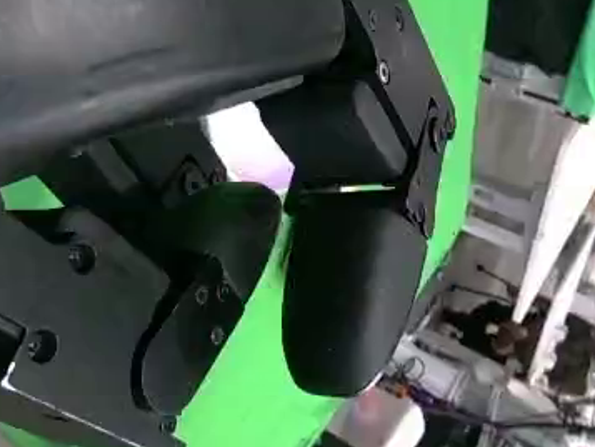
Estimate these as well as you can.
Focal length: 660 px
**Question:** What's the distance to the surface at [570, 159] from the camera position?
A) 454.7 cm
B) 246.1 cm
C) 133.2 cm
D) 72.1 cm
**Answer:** C) 133.2 cm

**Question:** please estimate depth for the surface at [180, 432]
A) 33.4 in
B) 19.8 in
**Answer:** B) 19.8 in

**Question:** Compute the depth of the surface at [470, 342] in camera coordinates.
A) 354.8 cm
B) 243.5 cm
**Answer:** A) 354.8 cm

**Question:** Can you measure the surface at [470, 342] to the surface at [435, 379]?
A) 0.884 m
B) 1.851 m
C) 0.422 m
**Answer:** C) 0.422 m

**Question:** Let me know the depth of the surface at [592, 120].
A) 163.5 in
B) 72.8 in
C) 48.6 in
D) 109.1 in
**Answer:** C) 48.6 in

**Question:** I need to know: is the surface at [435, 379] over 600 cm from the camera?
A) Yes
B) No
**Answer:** B) No

